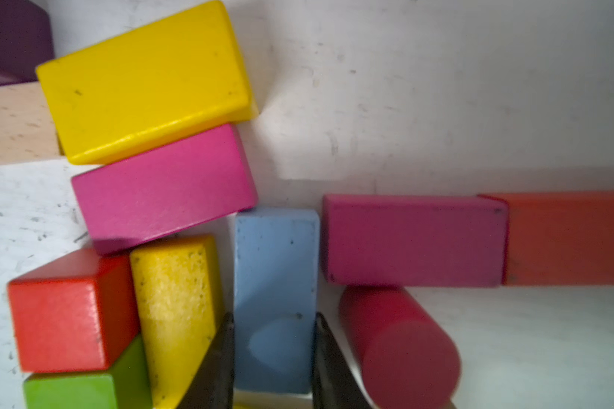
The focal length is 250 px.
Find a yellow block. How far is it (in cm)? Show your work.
Pixel: (159, 83)
Opposite edges: (53, 120), (241, 56)
Size in pixels = √((241 - 53)² + (120 - 56)²) = 199 px
True size ≈ 5.8 cm
Distance = focal length × true size / size in pixels = 250 × 5.8 / 199 = 7.3 cm
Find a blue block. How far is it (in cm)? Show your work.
Pixel: (276, 234)
Opposite edges: (234, 299), (316, 301)
Size in pixels = √((316 - 234)² + (301 - 299)²) = 82 px
True size ≈ 2.8 cm
Distance = focal length × true size / size in pixels = 250 × 2.8 / 82 = 8.5 cm
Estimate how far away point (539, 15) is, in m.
0.092
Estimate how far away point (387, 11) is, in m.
0.094
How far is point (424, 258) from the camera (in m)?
0.087
